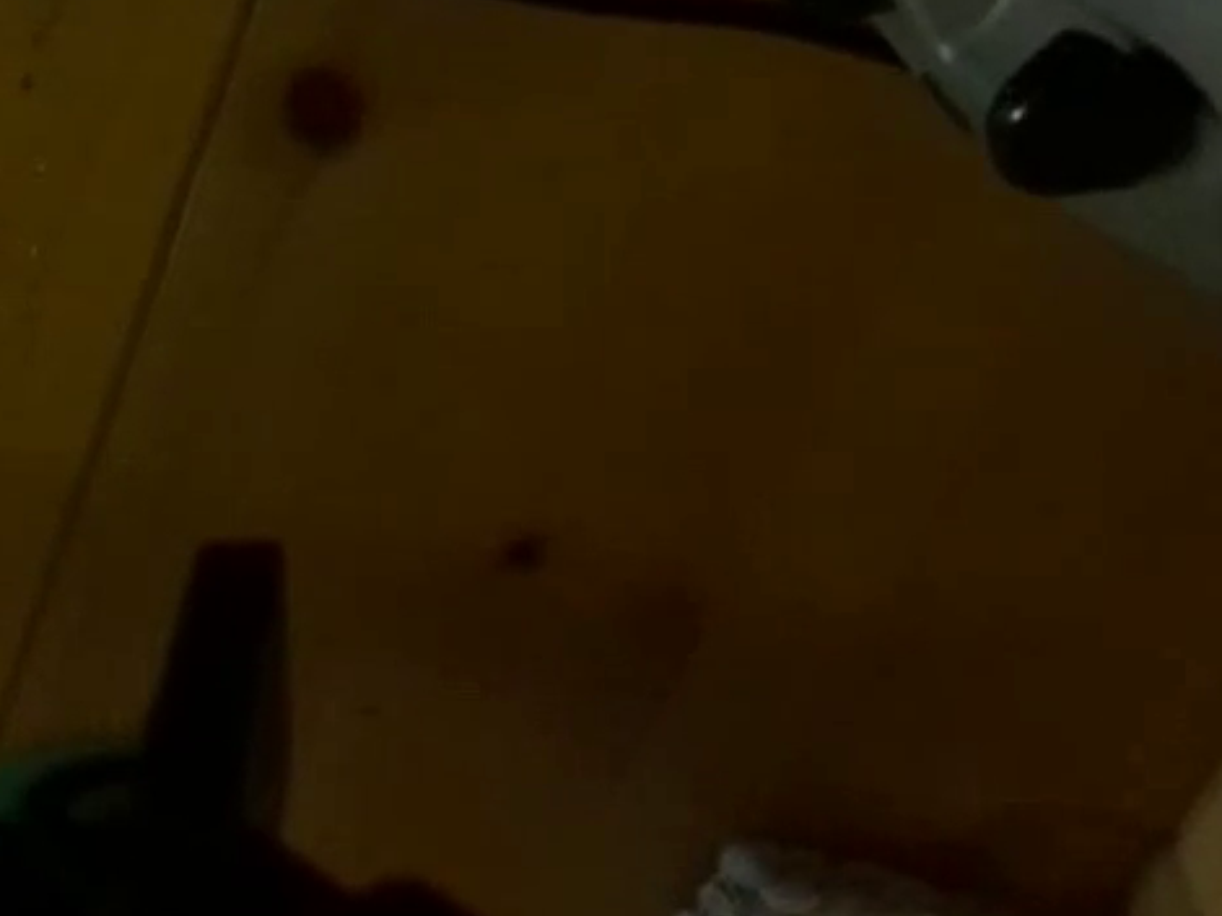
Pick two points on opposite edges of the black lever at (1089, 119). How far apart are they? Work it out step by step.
Actual span ≈ 2.3 cm
Opposite edges: (1035, 51), (1140, 183)
Span in pixels = sqrt((1140 - 1035)^2 + (183 - 51)^2) = 169 px
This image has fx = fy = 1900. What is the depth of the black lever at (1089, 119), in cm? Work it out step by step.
Depth = focal length * actual span / span in pixels = 1900 * 2.3 / 169 = 25.9 cm
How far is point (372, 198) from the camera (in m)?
0.42
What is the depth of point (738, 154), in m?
0.42
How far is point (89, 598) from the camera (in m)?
0.47
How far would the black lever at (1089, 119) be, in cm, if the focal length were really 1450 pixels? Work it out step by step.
Depth = focal length * actual span / span in pixels = 1450 * 2.3 / 169 = 19.7 cm
